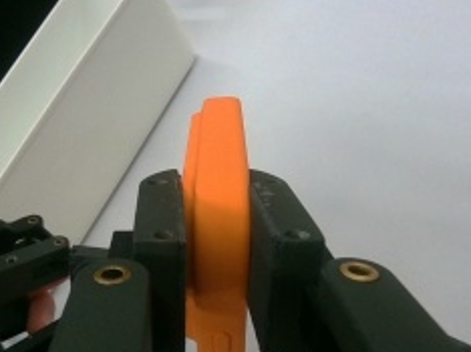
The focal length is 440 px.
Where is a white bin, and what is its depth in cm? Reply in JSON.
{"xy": [77, 107], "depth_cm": 32.0}
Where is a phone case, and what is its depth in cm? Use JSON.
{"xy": [216, 178], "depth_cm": 9.1}
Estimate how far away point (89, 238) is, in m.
0.364
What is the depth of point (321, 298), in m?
0.074
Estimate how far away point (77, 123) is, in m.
0.324
